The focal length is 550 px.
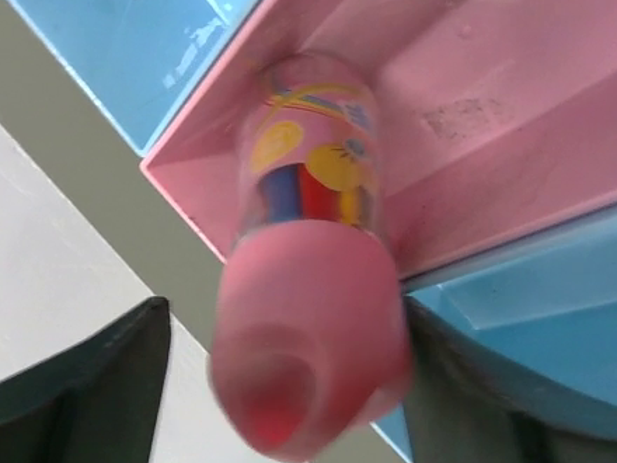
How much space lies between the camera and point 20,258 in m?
0.38

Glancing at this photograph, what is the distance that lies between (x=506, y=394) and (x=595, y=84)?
4.37 inches

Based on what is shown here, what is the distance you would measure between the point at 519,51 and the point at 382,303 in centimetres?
9.6

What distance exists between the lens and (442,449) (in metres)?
0.10

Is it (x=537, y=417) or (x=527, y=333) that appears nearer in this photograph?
(x=537, y=417)

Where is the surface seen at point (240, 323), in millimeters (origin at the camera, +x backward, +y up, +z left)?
(-106, -18, 13)

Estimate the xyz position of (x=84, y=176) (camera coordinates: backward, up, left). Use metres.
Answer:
(-0.373, 0.039, 0.156)

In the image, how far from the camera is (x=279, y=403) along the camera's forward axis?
0.331 feet

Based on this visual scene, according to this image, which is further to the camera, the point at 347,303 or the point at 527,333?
the point at 527,333

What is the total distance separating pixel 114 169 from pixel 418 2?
240 mm

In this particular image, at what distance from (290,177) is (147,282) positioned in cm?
31.3

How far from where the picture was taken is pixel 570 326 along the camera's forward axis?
0.21m

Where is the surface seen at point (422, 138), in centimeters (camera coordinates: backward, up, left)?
(-19.5, 3.3, -4.0)

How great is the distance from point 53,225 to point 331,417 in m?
0.36

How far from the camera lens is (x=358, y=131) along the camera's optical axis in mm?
150

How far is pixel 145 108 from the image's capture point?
182mm

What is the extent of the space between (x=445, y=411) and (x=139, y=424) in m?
0.06

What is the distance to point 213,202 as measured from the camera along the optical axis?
0.19 meters

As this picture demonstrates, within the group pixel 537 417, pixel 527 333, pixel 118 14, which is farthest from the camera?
pixel 527 333

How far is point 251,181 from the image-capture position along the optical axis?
14.2 centimetres

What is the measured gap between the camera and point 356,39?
17.4cm

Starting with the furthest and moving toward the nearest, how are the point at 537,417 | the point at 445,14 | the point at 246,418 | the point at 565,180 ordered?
the point at 445,14
the point at 565,180
the point at 246,418
the point at 537,417

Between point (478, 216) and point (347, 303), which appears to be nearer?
point (347, 303)
